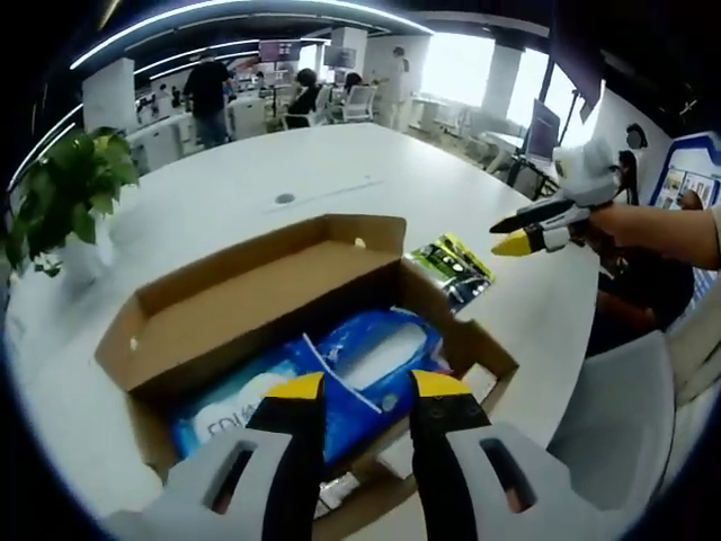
- Compute the depth of the blue soft pack at 338,379 in camera coordinates. (in cm) Roughly is fine. Leave out the unit.
= 17
- Which has more distance from the camera: point 407,446 or the pouch at 454,269?
= pouch at 454,269
- Is distance camera to the cardboard shoe box at 225,309 smaller than 45 cm? Write 1 for yes and 0 for no.
= 1
- How far into the scene is point 377,76, counting from the camera, in cm? Roughly is fine. Leave out the unit.
= 274
- Which is nearer to the camera, would you say: point 450,201 or point 282,247?
= point 282,247
- Compute the depth of point 395,108 in camera coordinates. (in cm) Roughly is fine. Leave out the unit.
= 310
- Depth reading at point 445,72, in cm? Roughly is fine. Leave out the unit.
= 357
